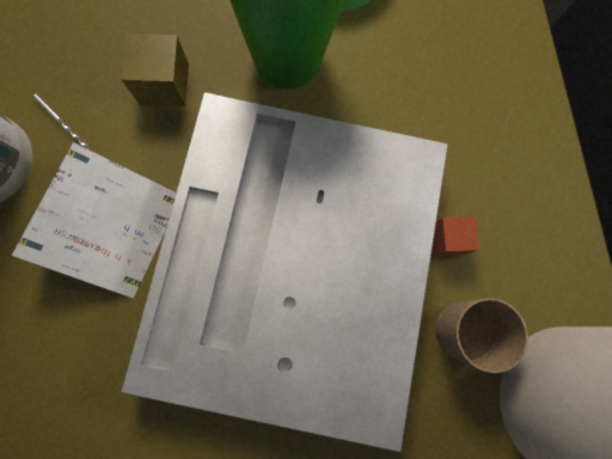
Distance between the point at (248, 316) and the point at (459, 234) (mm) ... 150
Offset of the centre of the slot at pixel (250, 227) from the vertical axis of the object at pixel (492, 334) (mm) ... 161
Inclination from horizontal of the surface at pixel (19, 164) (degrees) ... 89
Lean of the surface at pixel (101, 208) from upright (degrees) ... 61
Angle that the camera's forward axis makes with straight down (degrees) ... 11
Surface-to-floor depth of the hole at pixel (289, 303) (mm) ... 4
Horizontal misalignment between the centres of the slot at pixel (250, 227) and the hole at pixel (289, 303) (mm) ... 55
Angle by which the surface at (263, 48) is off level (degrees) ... 82
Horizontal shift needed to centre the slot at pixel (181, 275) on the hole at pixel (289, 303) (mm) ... 70
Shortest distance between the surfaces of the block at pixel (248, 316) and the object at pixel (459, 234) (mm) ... 6
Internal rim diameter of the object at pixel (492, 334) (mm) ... 41
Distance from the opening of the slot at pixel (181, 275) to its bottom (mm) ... 5
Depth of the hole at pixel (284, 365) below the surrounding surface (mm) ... 6
